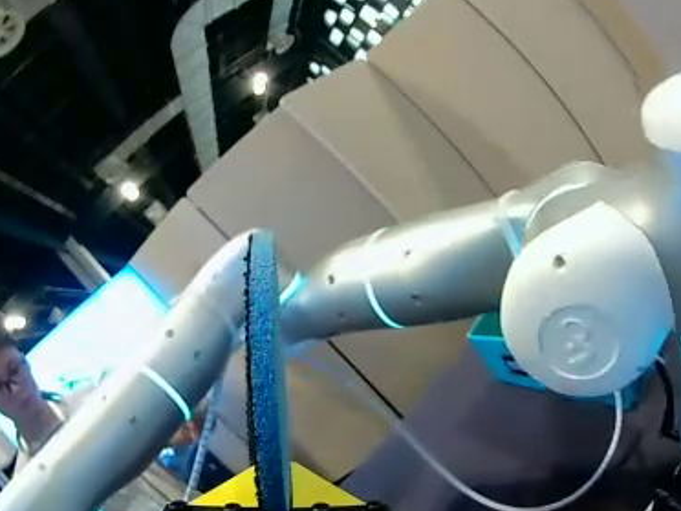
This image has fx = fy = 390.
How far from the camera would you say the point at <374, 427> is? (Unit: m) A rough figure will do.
2.0 m.
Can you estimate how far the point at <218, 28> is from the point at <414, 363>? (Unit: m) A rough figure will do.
Just about 5.5 m.
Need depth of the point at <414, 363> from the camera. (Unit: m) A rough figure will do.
The camera is 2.0 m from the point at <414, 363>.
